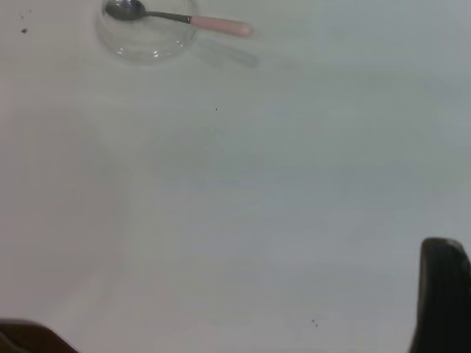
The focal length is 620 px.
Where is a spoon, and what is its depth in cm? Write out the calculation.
Pixel: (127, 8)
Edges: (106, 3), (247, 36)
Size in pixels = √((247 - 106)² + (36 - 3)²) = 145 px
True size ≈ 12.9 cm
Depth = focal length × true size / size in pixels = 620 × 12.9 / 145 = 55.2 cm
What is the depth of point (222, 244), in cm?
46.7
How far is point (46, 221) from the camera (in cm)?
46.9
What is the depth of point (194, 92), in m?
0.528
